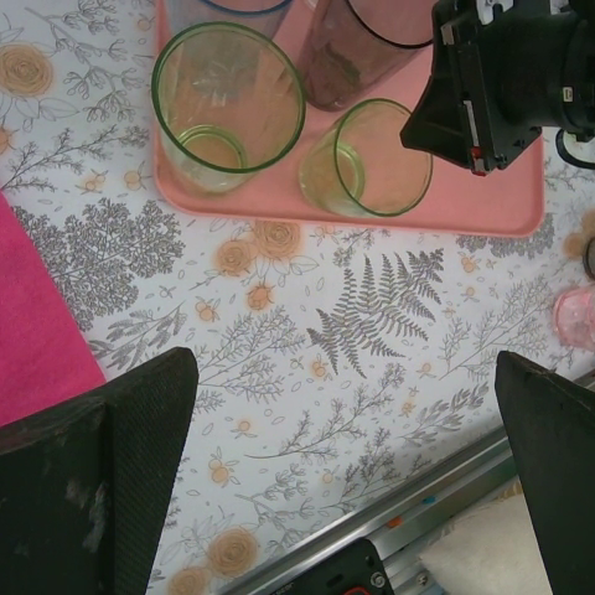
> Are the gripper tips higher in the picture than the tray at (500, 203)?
No.
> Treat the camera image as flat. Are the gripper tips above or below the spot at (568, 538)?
In the camera image, the gripper tips are above the spot at (568, 538).
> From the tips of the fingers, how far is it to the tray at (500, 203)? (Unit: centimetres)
It's 40.0 cm.
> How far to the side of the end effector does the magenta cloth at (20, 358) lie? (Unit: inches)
Roughly 8.6 in left.
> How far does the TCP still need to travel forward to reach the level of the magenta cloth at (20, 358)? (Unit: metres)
It's 0.095 m.
